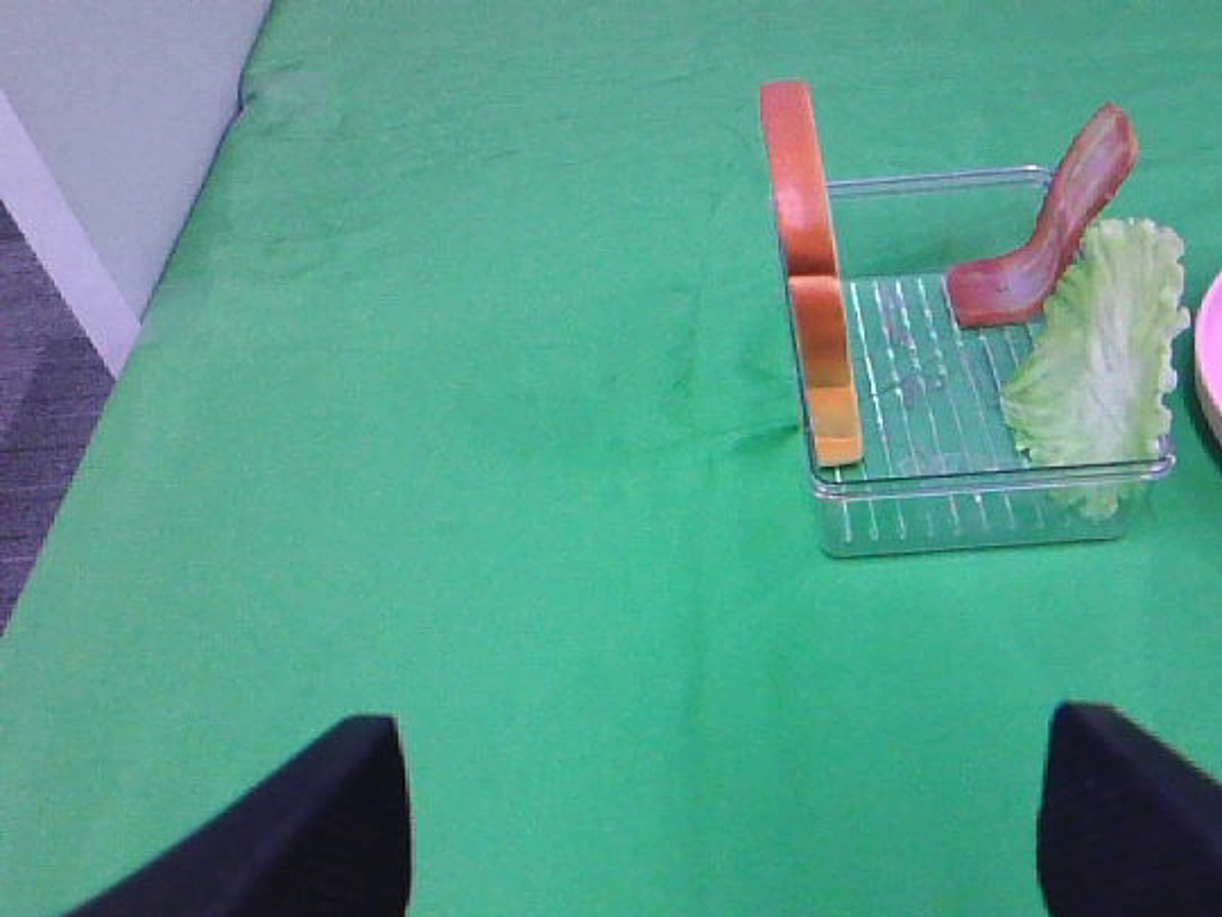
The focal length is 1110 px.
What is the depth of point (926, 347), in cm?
52.1
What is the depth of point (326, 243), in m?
0.594
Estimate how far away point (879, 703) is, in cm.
40.2
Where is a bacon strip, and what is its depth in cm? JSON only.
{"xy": [1046, 227], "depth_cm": 51.4}
